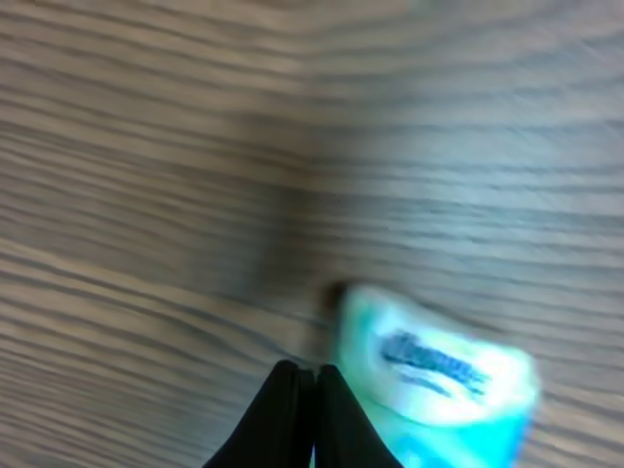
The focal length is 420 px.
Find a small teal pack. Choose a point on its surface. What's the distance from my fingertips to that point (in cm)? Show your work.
Where the fingertips would meet: pixel (302, 383), depth ≈ 9.5 cm
Small teal pack: pixel (436, 377), depth ≈ 10.7 cm
Ahead = object depth − fingertip depth = 10.7 − 9.5 = 1.2 cm
Right of the fingertips ≈ 3.4 cm
Down from the fingertips ≈ 0.3 cm
Total distance = √(ahead² + right² + down²) = √(1.2² + 3.4² + 0.3²) = 3.6 cm
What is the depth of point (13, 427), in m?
0.152
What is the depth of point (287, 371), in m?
0.087
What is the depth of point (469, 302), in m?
0.133
